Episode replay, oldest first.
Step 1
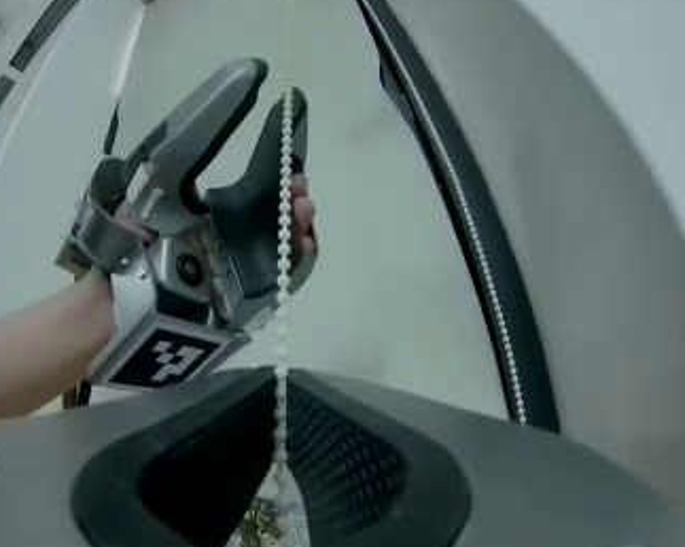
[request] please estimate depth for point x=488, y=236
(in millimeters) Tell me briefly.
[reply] The camera is 304 millimetres from point x=488, y=236.
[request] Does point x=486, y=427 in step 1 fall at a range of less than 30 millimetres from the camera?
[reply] No.
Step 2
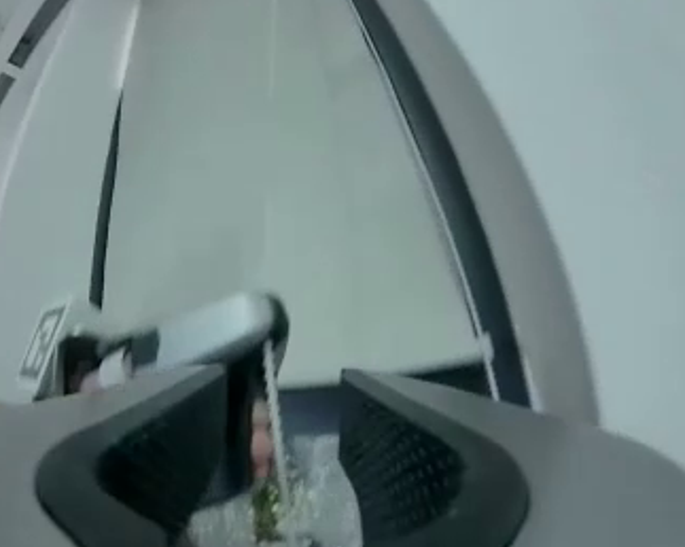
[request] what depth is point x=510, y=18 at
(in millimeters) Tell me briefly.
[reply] Point x=510, y=18 sits about 126 millimetres away.
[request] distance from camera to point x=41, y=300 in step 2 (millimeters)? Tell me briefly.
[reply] Maybe 481 millimetres.
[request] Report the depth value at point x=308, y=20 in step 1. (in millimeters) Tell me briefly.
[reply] I'd say 477 millimetres.
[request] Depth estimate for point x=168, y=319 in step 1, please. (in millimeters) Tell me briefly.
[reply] It's 133 millimetres away.
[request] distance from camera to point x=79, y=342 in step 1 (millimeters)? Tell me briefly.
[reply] 160 millimetres.
